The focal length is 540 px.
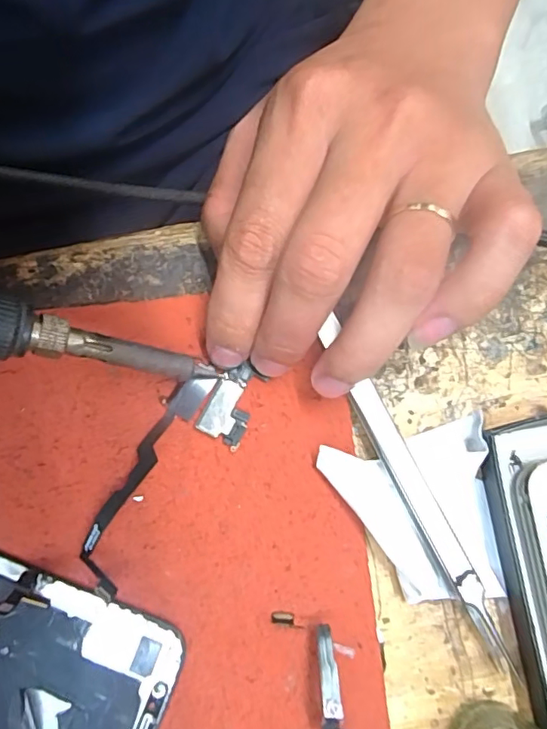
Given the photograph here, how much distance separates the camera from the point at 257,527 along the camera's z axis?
18.7 cm

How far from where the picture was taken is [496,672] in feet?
0.605

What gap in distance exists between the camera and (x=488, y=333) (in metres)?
0.207

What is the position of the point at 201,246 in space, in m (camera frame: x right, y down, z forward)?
(-0.028, -0.046, 0.210)

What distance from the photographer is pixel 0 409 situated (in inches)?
7.53

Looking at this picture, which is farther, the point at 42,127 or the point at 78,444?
the point at 42,127

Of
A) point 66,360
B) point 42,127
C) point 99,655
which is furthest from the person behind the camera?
point 42,127

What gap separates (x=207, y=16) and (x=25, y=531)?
0.288 m

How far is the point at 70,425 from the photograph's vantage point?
192mm

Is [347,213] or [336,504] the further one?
[336,504]

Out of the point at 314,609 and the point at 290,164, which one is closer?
the point at 290,164

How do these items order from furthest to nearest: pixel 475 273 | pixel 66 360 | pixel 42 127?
pixel 42 127
pixel 66 360
pixel 475 273

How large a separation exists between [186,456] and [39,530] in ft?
0.187

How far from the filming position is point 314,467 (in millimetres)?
191

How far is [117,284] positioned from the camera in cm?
20.7

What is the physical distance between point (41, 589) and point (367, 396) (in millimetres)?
130

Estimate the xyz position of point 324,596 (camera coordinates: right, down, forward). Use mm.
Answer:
(18, 80, 183)

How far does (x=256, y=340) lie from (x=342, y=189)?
54mm

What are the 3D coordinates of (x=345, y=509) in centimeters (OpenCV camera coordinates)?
(2.5, 5.1, 18.9)

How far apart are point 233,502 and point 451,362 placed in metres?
0.096

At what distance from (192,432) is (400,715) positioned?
0.397 feet

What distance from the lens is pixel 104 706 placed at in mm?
173

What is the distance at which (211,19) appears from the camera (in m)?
0.312
